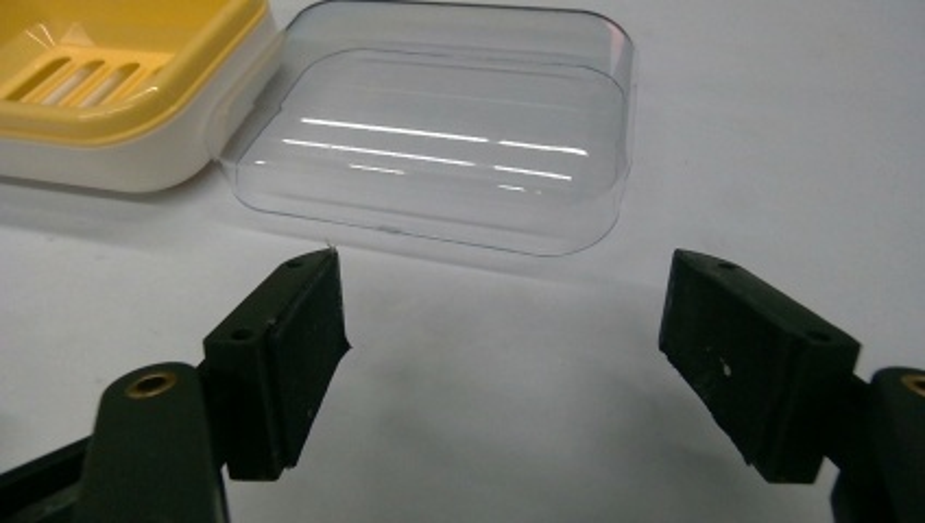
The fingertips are 1.6 cm off the work surface.
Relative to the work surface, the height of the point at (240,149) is 0.0 cm.
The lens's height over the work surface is 11.2 cm.
